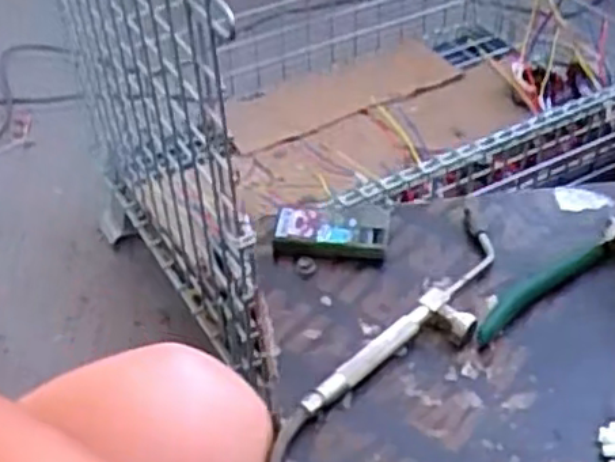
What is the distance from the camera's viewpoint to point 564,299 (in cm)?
47.4

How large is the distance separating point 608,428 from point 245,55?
4.094 feet

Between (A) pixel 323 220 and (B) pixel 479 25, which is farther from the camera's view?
(B) pixel 479 25

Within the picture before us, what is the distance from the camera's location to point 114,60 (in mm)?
1073

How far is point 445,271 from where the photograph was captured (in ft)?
1.601

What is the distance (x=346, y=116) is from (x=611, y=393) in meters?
0.993

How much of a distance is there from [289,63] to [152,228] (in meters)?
0.504

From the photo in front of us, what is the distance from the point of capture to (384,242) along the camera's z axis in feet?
1.636

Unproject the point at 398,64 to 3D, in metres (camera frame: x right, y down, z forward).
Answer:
(0.163, -0.299, 1.517)

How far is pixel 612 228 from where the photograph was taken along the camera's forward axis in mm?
497

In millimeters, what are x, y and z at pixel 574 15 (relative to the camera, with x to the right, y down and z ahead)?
(444, -357, 1394)

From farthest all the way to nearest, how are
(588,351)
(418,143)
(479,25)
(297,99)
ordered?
1. (479,25)
2. (297,99)
3. (418,143)
4. (588,351)

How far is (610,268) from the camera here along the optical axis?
49.0cm

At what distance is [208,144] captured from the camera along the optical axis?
2.764ft

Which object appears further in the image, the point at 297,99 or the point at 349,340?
the point at 297,99

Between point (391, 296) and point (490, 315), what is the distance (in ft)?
0.187

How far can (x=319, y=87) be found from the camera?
58.12 inches

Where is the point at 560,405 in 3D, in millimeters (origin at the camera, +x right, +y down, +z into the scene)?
(126, 87, 418)

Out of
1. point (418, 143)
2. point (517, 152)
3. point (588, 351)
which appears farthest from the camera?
point (418, 143)

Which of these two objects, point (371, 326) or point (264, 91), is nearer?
point (371, 326)

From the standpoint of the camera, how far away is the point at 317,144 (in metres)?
1.305

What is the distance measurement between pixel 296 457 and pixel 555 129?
69.4cm

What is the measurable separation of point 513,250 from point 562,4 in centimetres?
103.9
